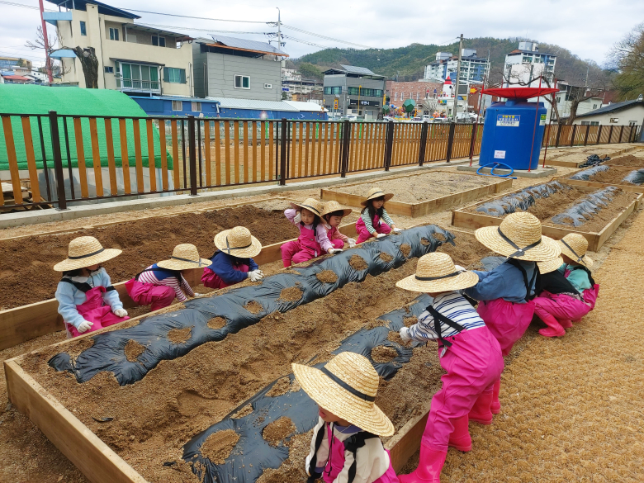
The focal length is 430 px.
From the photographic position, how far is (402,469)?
2.26 metres

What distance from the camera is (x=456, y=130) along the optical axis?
52.3 ft

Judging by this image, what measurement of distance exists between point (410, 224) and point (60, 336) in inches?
208

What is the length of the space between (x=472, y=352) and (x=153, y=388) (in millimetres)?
1815

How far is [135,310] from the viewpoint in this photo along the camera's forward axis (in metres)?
3.86

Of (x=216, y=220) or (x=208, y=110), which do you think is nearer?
(x=216, y=220)

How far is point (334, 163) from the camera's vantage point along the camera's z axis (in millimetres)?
10922

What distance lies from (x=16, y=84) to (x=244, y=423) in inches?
372

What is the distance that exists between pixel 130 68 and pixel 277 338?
1412 inches

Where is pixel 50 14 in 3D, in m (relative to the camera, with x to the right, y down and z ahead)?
(-20.04, -16.78, 31.78)

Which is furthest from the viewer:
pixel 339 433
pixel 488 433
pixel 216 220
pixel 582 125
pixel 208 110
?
pixel 208 110

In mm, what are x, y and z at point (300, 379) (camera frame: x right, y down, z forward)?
(-84, 529, 1651)

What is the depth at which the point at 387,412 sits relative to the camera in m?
2.46

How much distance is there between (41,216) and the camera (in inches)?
241

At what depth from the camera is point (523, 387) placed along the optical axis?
9.61 ft

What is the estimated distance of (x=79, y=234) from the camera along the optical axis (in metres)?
5.11

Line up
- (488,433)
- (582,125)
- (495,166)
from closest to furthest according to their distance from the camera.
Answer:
(488,433)
(495,166)
(582,125)

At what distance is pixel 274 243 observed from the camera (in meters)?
5.27

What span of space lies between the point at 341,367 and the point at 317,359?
1.25 metres

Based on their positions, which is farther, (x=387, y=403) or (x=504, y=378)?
(x=504, y=378)

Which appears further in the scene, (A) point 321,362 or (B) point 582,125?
(B) point 582,125

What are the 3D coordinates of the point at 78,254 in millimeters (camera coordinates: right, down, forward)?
(-1742, 94, 3070)

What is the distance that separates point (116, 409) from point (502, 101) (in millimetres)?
14197
